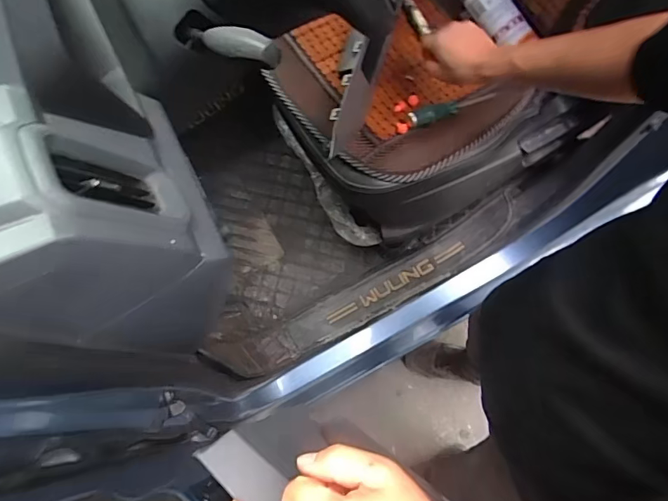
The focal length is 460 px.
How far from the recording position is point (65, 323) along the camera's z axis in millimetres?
359

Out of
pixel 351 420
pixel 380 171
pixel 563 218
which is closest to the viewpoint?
pixel 380 171

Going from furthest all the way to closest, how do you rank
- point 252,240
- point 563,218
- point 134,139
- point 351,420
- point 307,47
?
point 351,420
point 252,240
point 563,218
point 307,47
point 134,139

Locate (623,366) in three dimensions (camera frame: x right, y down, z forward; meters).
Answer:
(0.193, 0.078, 0.303)

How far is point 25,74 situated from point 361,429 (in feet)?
3.914

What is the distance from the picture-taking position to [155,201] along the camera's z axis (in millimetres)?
402

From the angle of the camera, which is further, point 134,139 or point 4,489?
point 134,139

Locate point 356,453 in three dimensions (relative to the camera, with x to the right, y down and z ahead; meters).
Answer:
(0.013, 0.123, 0.276)

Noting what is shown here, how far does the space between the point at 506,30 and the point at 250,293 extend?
0.715m

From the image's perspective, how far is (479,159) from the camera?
0.723m

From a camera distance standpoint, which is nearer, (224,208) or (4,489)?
(4,489)

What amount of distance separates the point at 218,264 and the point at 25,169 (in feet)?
0.587

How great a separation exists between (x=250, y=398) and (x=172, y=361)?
1.060 ft

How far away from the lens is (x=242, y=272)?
1.028 m

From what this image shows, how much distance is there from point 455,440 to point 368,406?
0.849 ft

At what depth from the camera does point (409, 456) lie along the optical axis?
126.2cm

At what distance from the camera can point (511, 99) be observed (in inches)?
30.51

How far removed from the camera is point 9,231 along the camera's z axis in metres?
0.274

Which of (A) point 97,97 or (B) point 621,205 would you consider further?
(B) point 621,205

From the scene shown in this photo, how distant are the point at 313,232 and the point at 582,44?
2.162ft

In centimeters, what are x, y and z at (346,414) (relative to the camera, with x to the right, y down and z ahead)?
(3.6, 46.8, 129.8)

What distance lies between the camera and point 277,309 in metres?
1.003

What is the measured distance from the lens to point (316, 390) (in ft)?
3.205
